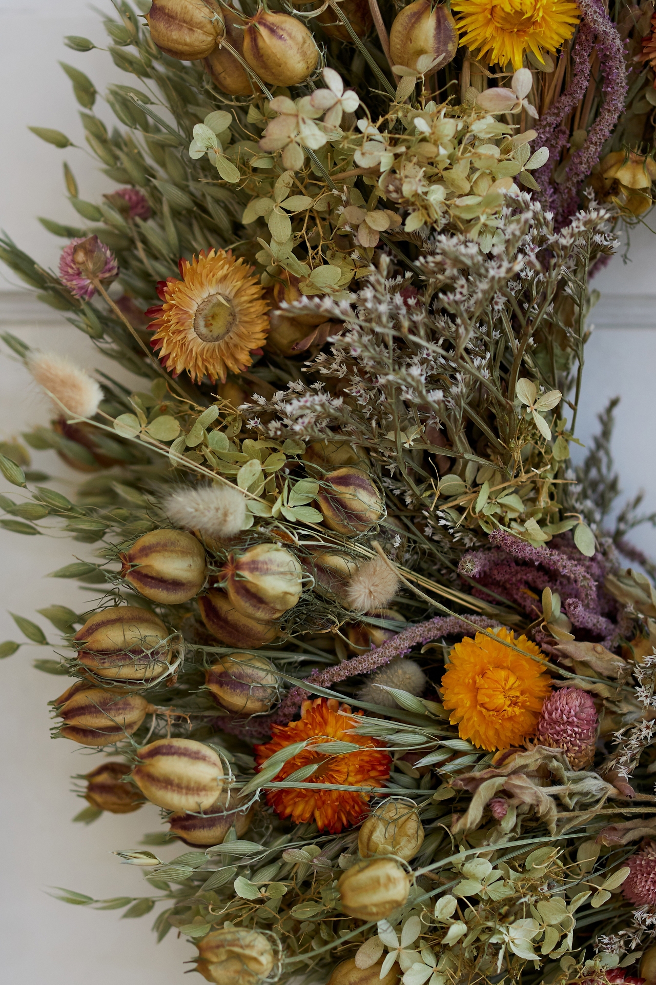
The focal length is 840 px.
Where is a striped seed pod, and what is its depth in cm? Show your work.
Position in the image: (100, 714)
Edge pixels: (58, 714), (154, 710)
Size in pixels = √((154 - 58)² + (714 - 710)²) = 96 px
Actual size ≈ 2.7 cm
Depth = focal length × actual size / size in pixels = 840 × 2.7 / 96 = 23.6 cm
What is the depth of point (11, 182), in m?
0.323
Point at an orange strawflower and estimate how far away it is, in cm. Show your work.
Position in the image: (327, 768)
Edge pixels: (321, 698), (331, 833)
Size in pixels = √((331 - 321)² + (833 - 698)²) = 135 px
Actual size ≈ 4.0 cm
Depth = focal length × actual size / size in pixels = 840 × 4.0 / 135 = 24.9 cm
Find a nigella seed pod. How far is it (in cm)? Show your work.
Position in the image: (124, 644)
Edge pixels: (73, 637), (170, 649)
Size in pixels = √((170 - 73)² + (649 - 637)²) = 98 px
Actual size ≈ 2.7 cm
Depth = focal length × actual size / size in pixels = 840 × 2.7 / 98 = 23.1 cm
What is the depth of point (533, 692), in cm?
24.4
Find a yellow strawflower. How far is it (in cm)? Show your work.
Position in the image: (494, 689)
Edge pixels: (492, 629), (496, 748)
Size in pixels = √((496 - 492)² + (748 - 629)²) = 119 px
Actual size ≈ 3.4 cm
Depth = focal length × actual size / size in pixels = 840 × 3.4 / 119 = 24.0 cm
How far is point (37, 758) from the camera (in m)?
0.335
